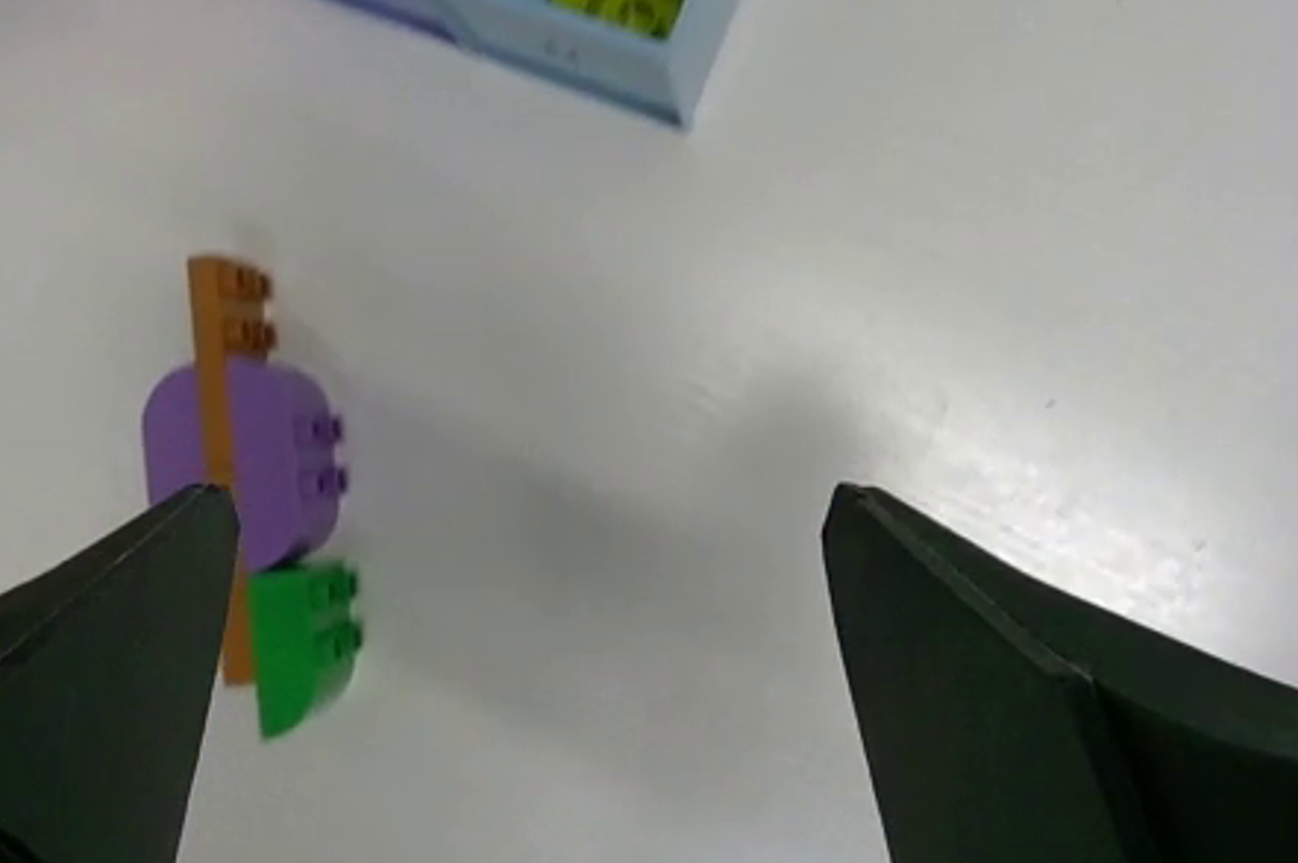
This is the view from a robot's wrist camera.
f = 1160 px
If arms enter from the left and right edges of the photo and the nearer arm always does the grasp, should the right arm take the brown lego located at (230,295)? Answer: no
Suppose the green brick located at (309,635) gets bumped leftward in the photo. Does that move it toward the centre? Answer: no
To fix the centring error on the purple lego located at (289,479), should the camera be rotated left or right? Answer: left
